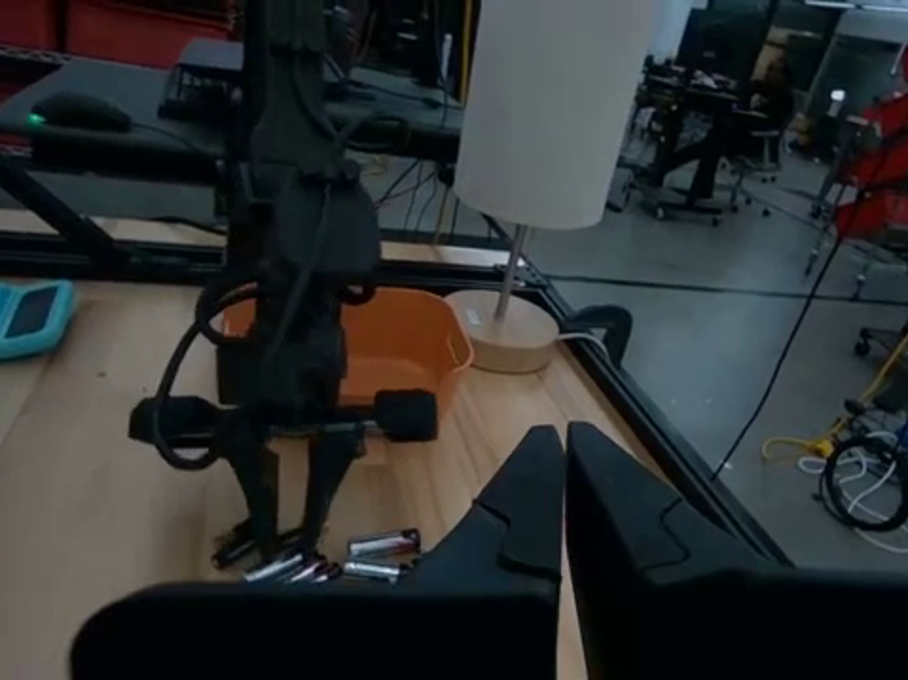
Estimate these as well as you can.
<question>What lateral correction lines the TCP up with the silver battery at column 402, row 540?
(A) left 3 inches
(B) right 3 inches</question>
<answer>(A)</answer>
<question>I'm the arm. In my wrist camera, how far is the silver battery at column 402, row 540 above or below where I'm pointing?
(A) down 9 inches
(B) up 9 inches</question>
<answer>(A)</answer>
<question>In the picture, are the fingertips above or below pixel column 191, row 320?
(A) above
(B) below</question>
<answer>(B)</answer>
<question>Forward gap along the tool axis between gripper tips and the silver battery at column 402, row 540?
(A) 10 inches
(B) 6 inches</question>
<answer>(A)</answer>
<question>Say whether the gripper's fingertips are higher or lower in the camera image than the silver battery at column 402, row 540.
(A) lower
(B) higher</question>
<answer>(B)</answer>
